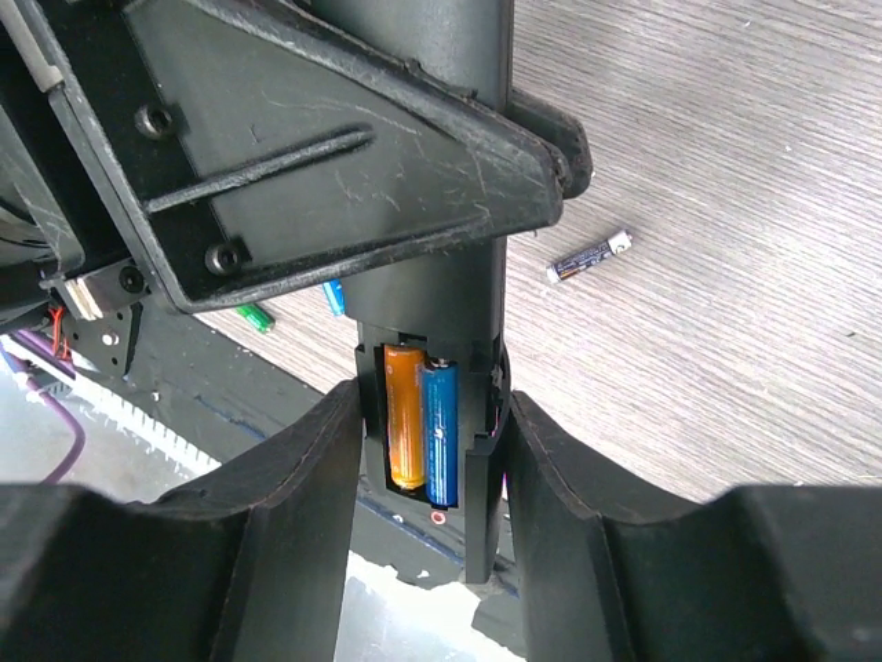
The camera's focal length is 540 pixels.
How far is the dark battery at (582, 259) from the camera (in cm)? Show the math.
True size ≈ 4.4 cm
Opposite edges: (548, 276), (631, 236)
Apparent size = √((631 − 548)² + (276 − 236)²) = 92 px
Distance = focal length × true size / apparent size = 540 × 4.4 / 92 = 25.8 cm
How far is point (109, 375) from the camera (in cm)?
41.8
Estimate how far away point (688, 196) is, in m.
0.243
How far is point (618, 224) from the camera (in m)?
0.258
